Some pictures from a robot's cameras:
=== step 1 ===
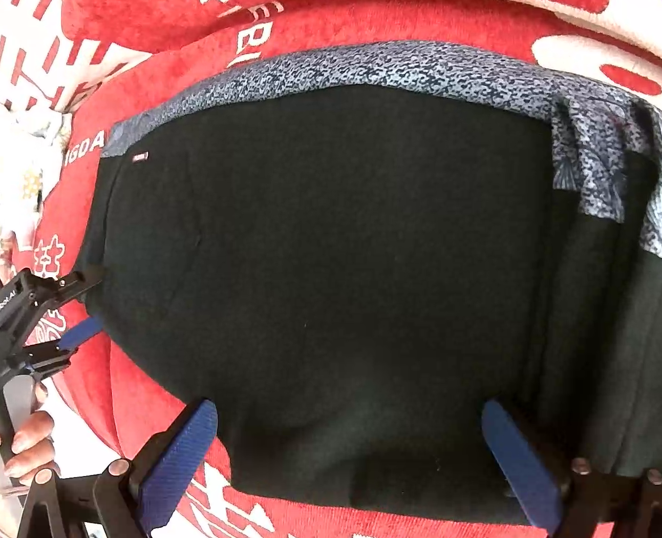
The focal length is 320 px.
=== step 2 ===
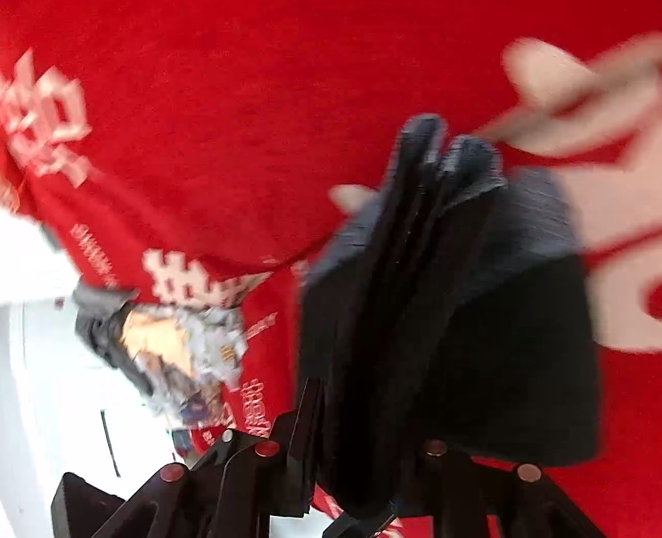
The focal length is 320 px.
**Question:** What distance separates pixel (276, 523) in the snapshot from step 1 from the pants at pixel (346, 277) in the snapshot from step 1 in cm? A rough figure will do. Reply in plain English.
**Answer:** Somewhere around 15 cm.

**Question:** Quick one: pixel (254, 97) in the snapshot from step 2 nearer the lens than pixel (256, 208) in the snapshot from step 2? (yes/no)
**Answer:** yes

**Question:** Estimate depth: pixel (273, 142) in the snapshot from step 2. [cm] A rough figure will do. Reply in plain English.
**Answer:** It's 26 cm away.

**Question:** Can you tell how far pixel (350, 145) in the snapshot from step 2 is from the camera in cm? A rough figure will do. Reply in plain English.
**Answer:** About 25 cm from the camera.

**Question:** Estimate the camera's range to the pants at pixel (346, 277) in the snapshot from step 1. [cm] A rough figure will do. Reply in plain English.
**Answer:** About 12 cm from the camera.

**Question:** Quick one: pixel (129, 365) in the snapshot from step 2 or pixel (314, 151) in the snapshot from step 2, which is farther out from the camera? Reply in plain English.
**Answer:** That would be pixel (129, 365) in the snapshot from step 2.

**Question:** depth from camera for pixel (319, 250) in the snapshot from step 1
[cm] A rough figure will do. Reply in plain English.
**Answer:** The depth is 12 cm.

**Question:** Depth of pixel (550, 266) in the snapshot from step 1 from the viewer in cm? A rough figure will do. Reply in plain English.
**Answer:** I'd estimate 9 cm.

